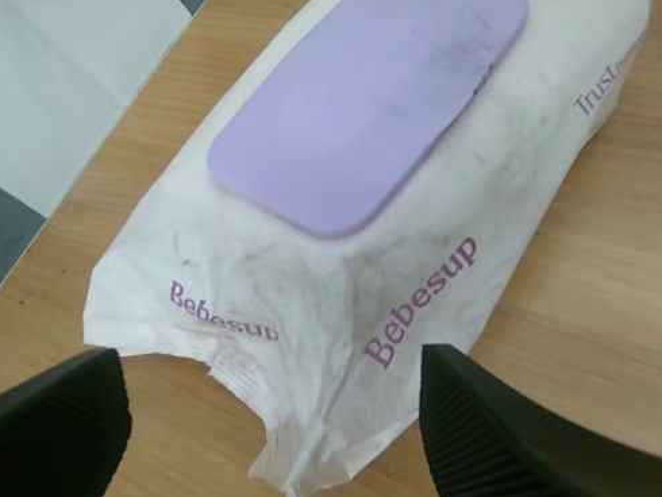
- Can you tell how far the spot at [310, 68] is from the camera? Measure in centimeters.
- Estimated at 18.4 cm.
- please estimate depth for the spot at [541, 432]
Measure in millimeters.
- Roughly 73 mm from the viewpoint.
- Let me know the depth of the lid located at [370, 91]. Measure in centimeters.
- Depth: 17.0 cm.
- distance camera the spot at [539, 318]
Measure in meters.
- It's 0.200 m away.
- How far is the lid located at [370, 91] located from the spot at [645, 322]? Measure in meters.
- ~0.129 m
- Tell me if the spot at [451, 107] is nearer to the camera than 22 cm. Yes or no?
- Yes
